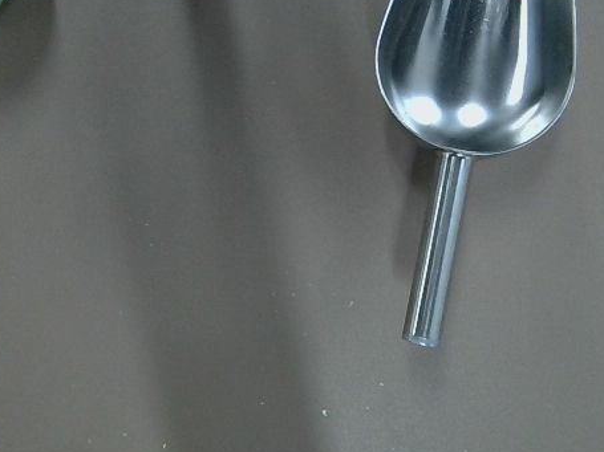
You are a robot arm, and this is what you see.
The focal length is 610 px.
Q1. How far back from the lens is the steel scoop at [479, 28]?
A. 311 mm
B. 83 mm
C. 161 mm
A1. A.

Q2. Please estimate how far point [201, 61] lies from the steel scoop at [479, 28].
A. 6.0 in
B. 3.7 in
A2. A.

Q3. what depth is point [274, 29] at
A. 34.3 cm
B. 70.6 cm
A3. A.

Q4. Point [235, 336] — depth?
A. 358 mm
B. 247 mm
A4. A.

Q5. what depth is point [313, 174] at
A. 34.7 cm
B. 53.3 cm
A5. A.

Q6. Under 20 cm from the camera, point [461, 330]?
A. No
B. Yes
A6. A.

